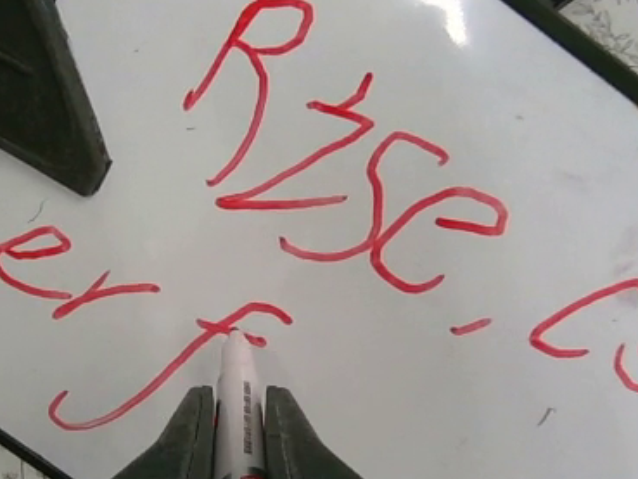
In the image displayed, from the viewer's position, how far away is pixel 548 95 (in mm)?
187

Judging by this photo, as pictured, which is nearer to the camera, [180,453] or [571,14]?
[180,453]

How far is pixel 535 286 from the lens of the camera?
0.195m

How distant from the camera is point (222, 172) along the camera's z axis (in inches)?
7.71

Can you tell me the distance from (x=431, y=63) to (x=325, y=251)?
57 millimetres

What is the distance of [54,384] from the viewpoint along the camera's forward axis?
21.8 centimetres

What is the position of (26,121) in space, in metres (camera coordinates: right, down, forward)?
(-0.081, -0.033, 0.186)

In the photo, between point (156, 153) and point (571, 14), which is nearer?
point (156, 153)

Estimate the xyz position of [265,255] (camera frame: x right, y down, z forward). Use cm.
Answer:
(-1.6, 0.5, 20.0)

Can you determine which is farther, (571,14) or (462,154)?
(571,14)

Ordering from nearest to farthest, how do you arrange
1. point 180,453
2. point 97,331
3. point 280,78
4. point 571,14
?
point 180,453, point 280,78, point 97,331, point 571,14

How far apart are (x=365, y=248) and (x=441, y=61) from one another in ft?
0.174

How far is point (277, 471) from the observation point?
0.316 feet

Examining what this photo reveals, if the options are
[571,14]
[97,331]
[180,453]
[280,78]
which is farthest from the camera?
[571,14]

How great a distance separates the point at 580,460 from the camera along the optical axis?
0.654ft

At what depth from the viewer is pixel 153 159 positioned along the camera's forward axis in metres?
0.196

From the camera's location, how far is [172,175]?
0.197m

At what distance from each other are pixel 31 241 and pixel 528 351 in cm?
15.2

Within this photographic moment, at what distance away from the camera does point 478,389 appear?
0.656 feet

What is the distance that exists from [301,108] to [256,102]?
0.012 metres

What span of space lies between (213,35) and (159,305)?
0.080m

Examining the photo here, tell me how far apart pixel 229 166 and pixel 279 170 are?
1.4 centimetres

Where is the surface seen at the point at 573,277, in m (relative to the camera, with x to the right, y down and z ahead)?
(0.069, 0.011, 0.194)
